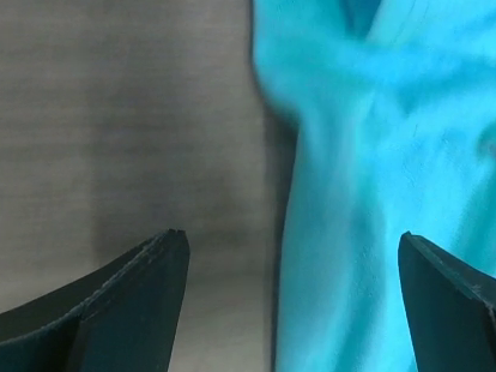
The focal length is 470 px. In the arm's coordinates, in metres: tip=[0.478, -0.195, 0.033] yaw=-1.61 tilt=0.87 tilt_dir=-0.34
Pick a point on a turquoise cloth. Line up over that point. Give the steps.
Turquoise cloth: at (470, 57)
Where the gripper would land: (279, 236)
Error right in the image: about 0.069 m
Error up in the image: about 0.064 m
Image right, in the arm's axes = (cos(yaw), sin(yaw)) = (cos(-1.61), sin(-1.61)) = (-0.039, -0.999)
Image up, in the arm's axes = (-sin(yaw), cos(yaw)) = (0.999, -0.039)
Move = error right * image right + error up * image up = 0.069 * (-0.039, -0.999) + 0.064 * (0.999, -0.039) = (0.061, -0.071) m
Target = tip + move = (0.478, -0.195) + (0.061, -0.071) = (0.539, -0.266) m
Distance to move = sqrt(0.061^2 + (-0.071)^2) = 0.094 m
Already lined up (within 0.02 m)? 0.094 >= 0.02, so no
